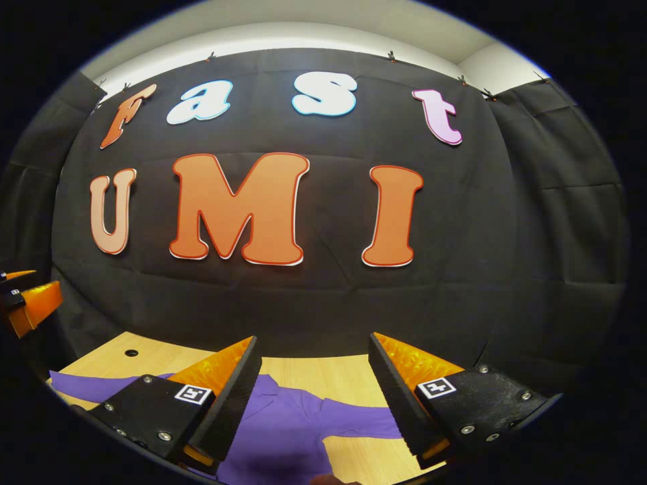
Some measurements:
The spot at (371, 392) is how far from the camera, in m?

0.452 m.

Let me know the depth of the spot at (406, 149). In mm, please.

545 mm.

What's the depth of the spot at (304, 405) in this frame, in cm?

37.3 cm.

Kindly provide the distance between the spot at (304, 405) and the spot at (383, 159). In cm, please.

74.4 cm.

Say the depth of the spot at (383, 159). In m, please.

0.536 m.

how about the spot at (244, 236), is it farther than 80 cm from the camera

No.

